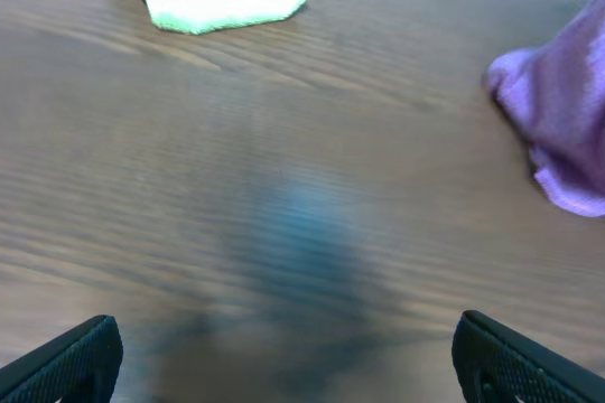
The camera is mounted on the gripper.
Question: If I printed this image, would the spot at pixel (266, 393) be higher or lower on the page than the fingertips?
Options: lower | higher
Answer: lower

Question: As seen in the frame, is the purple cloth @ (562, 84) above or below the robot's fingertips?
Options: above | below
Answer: above

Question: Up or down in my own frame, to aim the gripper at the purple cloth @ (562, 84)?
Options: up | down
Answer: up

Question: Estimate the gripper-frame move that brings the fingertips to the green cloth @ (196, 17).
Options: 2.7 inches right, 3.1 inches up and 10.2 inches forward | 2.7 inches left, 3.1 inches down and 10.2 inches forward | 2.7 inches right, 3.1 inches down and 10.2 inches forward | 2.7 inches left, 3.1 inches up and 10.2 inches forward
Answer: 2.7 inches left, 3.1 inches up and 10.2 inches forward

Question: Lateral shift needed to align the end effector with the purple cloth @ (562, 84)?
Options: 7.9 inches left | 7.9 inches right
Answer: 7.9 inches right

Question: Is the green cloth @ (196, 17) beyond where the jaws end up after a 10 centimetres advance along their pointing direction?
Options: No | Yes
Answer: Yes

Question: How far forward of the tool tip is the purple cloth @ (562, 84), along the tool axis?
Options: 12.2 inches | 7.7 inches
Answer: 7.7 inches

